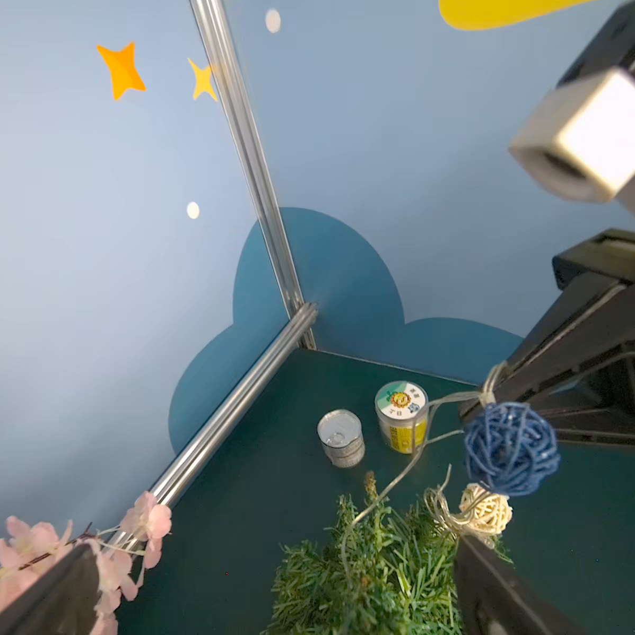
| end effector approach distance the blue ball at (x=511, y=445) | 0.041 metres |
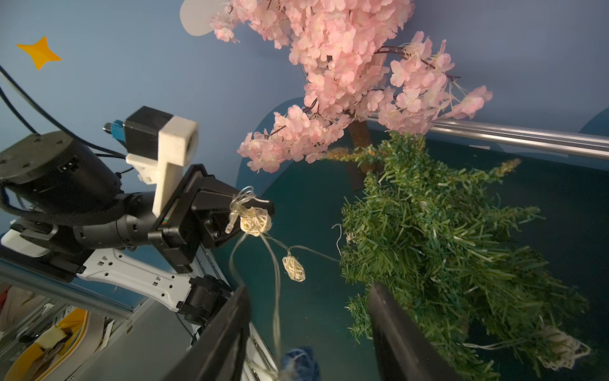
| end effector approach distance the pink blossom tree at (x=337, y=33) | 0.364 metres |
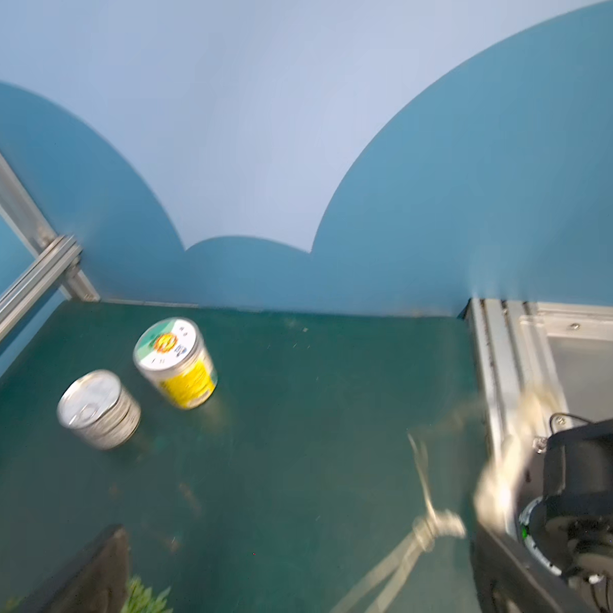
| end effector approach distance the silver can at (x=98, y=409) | 0.263 metres |
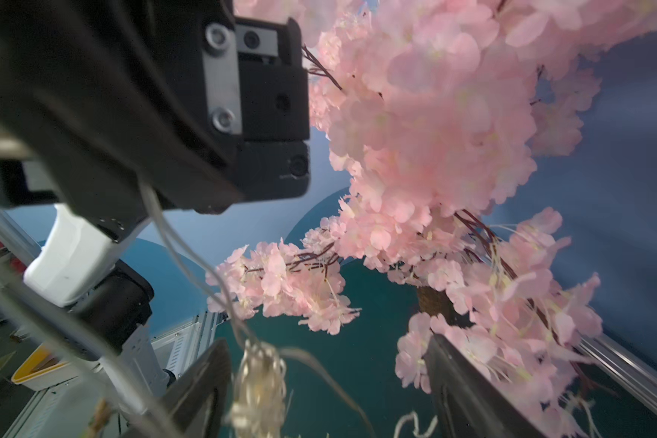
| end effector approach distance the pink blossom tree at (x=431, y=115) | 0.109 metres |
